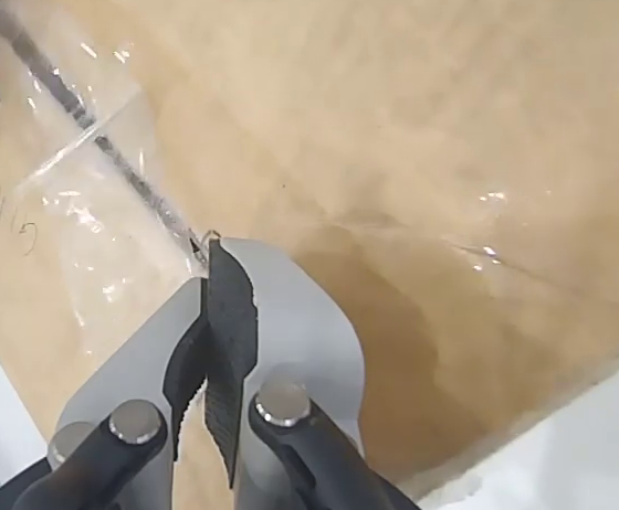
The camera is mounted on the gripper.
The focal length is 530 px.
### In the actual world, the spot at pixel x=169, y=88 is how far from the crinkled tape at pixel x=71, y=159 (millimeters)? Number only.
49

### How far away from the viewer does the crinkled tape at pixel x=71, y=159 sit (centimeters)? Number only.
17.5

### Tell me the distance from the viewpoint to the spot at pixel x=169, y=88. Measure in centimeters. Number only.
15.4

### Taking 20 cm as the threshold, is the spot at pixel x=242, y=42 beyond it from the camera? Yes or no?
no

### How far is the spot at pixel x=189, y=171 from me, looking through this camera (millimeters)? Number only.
154

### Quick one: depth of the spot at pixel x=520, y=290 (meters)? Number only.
0.116

